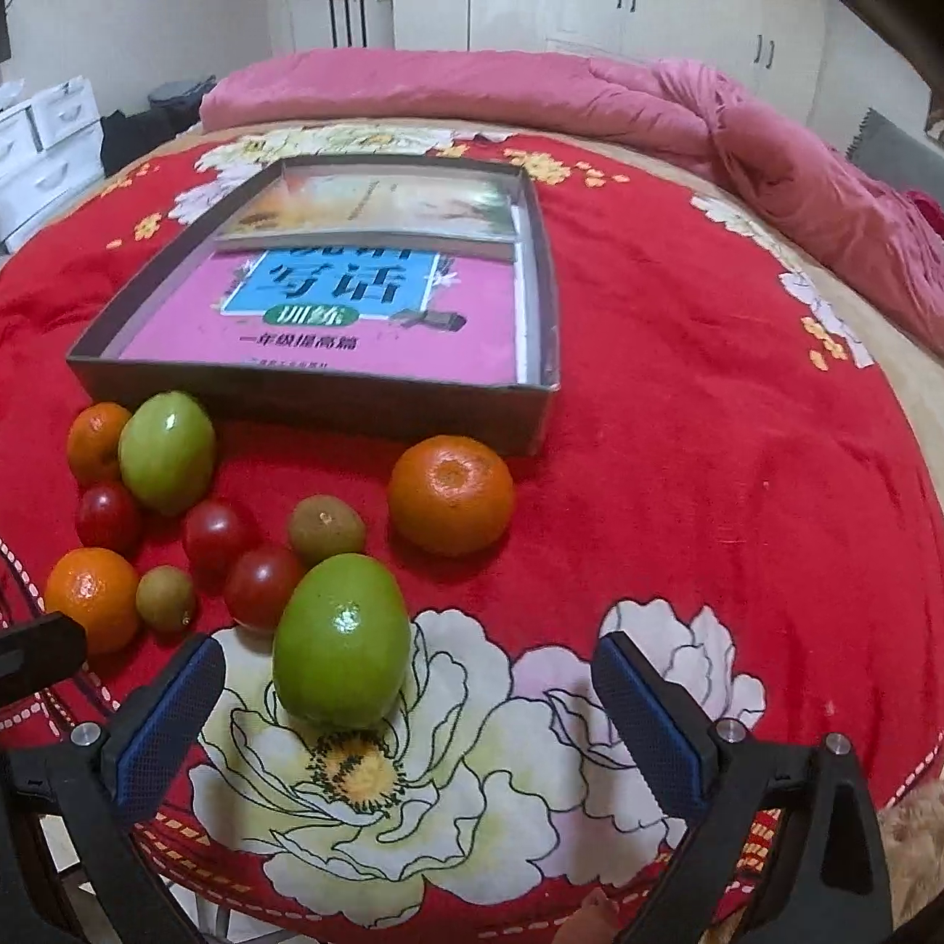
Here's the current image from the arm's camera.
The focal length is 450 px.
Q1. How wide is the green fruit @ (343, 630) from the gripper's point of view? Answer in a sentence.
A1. A gripper closing on the green fruit @ (343, 630) needs an opening of about 3.8cm.

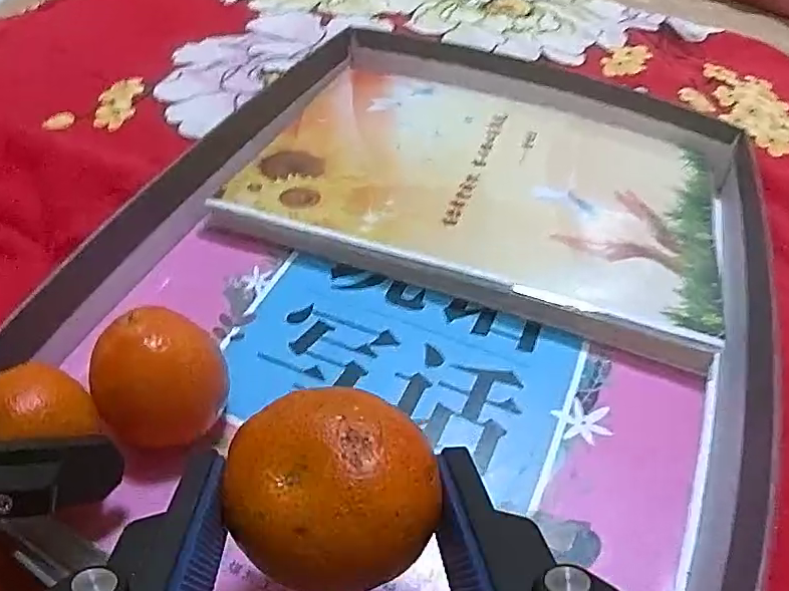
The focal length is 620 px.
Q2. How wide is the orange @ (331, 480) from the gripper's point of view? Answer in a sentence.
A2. A gripper closing on the orange @ (331, 480) needs an opening of about 3.8cm.

